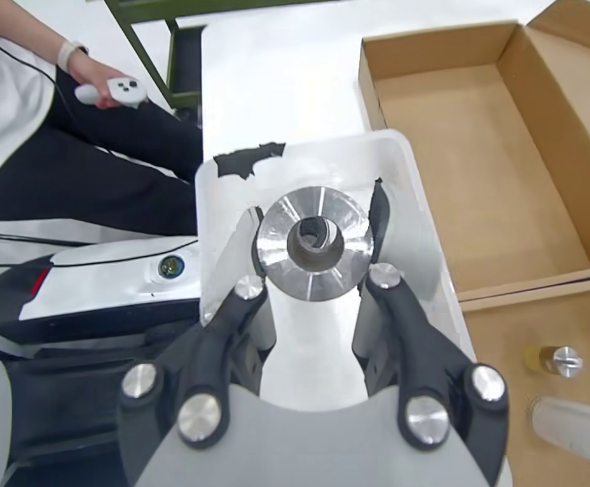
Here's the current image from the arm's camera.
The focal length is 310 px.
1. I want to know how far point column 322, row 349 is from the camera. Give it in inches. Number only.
12.6
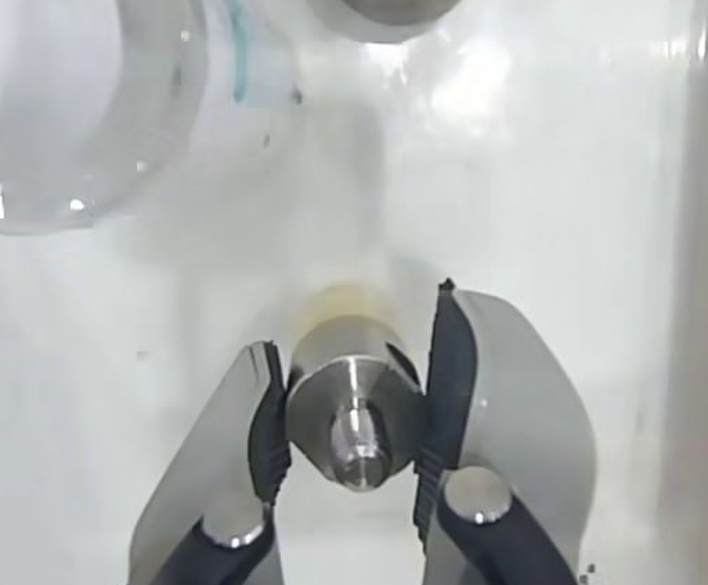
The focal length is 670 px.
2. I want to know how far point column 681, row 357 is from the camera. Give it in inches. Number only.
6.4
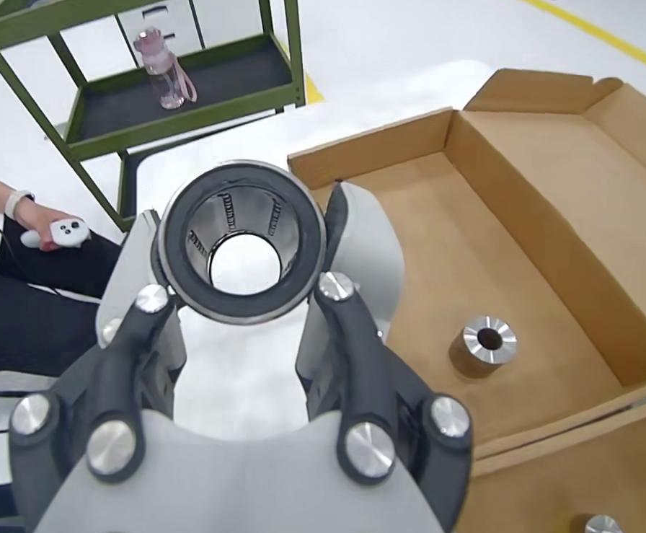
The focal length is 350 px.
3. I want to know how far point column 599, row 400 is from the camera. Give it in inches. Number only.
12.8
